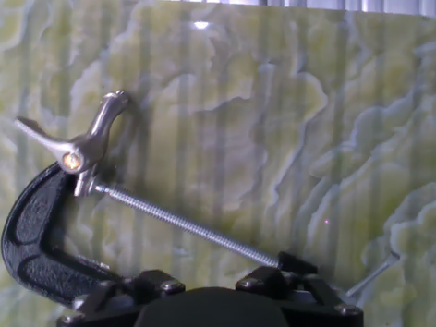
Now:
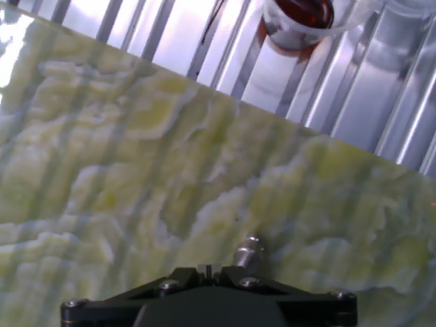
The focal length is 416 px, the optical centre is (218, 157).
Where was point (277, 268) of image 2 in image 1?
[148, 113]
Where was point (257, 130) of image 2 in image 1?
[94, 12]
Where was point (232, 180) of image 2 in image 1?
[88, 57]
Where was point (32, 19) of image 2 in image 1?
out of view
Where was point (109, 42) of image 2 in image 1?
out of view
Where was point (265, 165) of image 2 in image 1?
[110, 37]
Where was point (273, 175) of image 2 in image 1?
[119, 43]
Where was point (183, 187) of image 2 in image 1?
[52, 76]
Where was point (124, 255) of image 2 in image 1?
[24, 145]
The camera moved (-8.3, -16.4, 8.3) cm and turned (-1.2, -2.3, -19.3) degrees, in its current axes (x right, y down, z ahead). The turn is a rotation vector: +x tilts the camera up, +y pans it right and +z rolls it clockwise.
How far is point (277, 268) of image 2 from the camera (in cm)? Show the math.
Same point in image 1: (148, 113)
Lens distortion: small
Without the rotation = (148, 113) rotated by (1.2, 2.3, 19.3) degrees = (184, 87)
Disparity in y = 87 − 268 = -181 px
Pixels from centre = 87 − 157 = -70 px
Depth = (focal length × move down − pixels from centre × move ahead) ÷ disparity = (416 × (-16.4) − (-70) × 8.3) ÷ (-181) = (-6822.4 − (-581)) ÷ (-181) = -6241.4 ÷ (-181) = 34.5 cm
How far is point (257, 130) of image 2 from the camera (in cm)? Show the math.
Same point in image 1: (94, 12)
Lens distortion: small
Without the rotation = (94, 12) rotated by (1.2, 2.3, 19.3) degrees = (167, -27)
Disparity in y = -27 − 130 = -157 px
Pixels from centre = -27 − 157 = -184 px
Depth = (focal length × move down − pixels from centre × move ahead) ÷ disparity = (416 × (-16.4) − (-184) × 8.3) ÷ (-157) = (-6822.4 − (-1527.2)) ÷ (-157) = -5295.2 ÷ (-157) = 33.7 cm
